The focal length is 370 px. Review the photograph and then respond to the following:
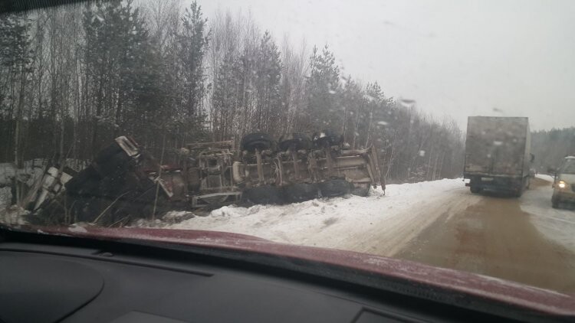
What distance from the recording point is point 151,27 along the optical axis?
2000 centimetres

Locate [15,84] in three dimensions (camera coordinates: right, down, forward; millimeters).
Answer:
(-9418, -2670, 12930)

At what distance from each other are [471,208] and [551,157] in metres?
11.2

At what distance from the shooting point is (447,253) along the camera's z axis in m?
6.32

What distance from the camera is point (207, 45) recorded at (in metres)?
23.3

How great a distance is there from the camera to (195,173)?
36.9 feet

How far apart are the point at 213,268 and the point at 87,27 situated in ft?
52.3

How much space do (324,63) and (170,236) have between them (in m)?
24.5

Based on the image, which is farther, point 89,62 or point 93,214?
point 89,62

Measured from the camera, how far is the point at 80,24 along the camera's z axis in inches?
575

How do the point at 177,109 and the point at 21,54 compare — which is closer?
the point at 21,54

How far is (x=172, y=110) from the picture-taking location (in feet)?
61.9

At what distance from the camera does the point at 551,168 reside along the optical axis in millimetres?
14844

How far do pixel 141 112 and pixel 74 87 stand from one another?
117 inches

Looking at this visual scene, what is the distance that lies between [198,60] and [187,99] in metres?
2.95

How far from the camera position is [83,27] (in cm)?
1498

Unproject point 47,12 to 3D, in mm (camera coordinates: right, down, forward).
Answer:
(-5868, -3640, 9109)

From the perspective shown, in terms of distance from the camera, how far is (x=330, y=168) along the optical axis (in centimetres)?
1273

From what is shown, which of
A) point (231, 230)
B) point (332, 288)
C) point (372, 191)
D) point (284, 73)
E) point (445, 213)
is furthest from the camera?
point (284, 73)

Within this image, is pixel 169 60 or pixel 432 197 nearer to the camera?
pixel 432 197

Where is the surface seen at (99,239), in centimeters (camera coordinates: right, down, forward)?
(-164, 69, 326)

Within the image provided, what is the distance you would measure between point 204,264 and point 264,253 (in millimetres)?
526

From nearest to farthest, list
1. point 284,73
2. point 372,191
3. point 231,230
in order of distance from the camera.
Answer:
point 231,230
point 372,191
point 284,73
